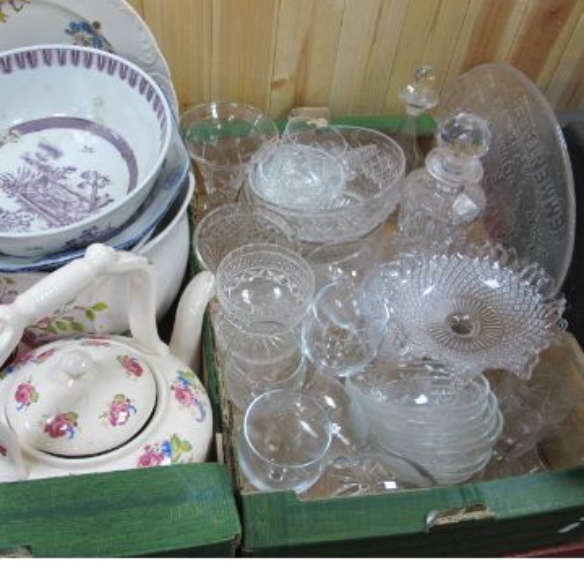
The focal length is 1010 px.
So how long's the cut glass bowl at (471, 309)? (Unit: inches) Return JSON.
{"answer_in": 8.4}
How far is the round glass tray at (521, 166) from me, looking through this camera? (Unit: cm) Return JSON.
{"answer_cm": 116.3}
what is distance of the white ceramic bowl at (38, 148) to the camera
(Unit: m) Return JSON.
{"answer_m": 1.201}
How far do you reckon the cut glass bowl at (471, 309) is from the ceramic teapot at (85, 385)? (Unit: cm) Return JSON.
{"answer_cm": 47.0}
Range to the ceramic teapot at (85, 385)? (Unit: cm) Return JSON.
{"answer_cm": 99.7}
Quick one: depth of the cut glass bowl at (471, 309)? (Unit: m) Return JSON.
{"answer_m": 1.180}
